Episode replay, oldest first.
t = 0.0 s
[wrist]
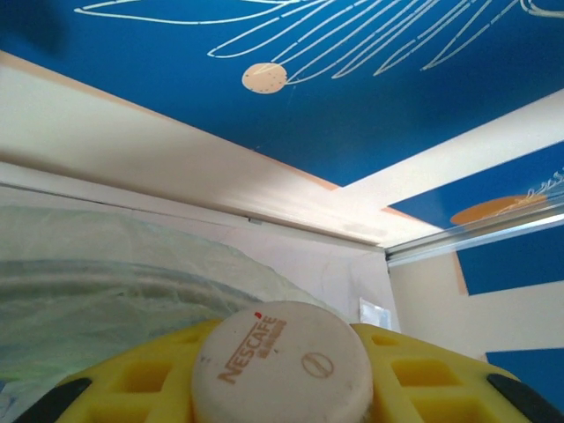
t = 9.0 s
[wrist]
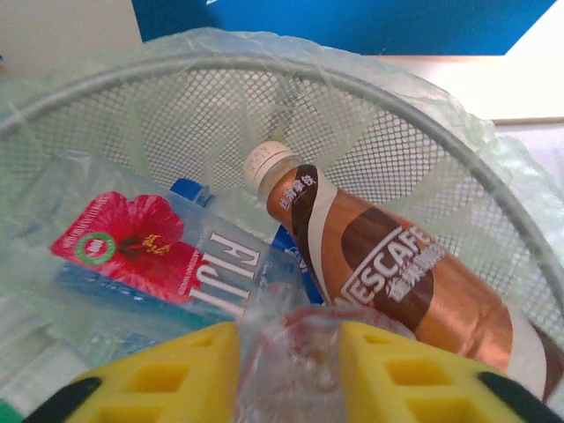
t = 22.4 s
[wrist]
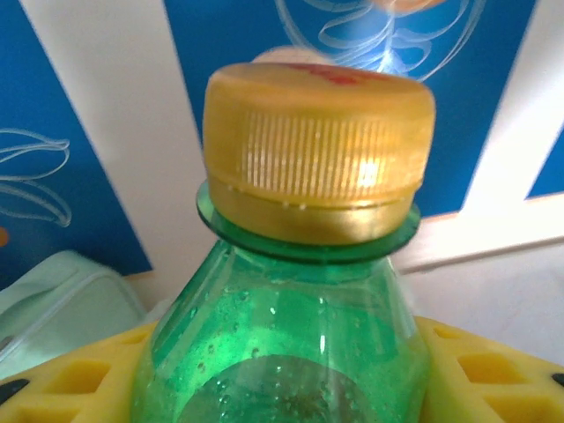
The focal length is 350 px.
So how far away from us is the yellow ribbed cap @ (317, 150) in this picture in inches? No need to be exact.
3 inches
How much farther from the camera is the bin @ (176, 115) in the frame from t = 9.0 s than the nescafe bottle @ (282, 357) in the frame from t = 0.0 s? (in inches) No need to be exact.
4 inches
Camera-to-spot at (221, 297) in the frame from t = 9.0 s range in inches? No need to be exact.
6 inches
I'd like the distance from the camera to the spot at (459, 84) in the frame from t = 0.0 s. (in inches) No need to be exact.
12 inches
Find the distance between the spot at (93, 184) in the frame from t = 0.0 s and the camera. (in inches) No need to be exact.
15 inches
